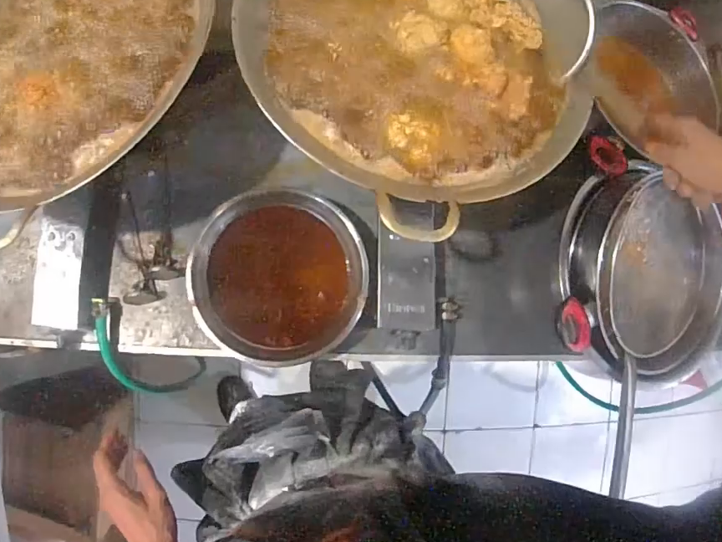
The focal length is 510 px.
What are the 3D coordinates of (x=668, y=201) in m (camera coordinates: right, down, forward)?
(0.549, -0.130, 0.792)

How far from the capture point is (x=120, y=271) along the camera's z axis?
76.2cm

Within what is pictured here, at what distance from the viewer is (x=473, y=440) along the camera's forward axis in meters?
1.536

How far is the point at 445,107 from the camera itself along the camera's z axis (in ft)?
1.997

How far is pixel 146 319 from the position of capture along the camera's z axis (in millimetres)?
751

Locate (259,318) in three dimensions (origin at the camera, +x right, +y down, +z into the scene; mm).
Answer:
(-151, 70, 750)

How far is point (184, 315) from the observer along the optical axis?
76.5cm

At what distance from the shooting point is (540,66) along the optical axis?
2.082ft

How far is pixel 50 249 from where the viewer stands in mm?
678

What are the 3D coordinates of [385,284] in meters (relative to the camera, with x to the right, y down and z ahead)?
(0.037, 0.020, 0.750)

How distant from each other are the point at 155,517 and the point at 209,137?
23.85 inches

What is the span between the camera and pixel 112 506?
1.493 feet

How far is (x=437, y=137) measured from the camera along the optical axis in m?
0.606

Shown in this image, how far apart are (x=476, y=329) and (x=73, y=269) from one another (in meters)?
0.640
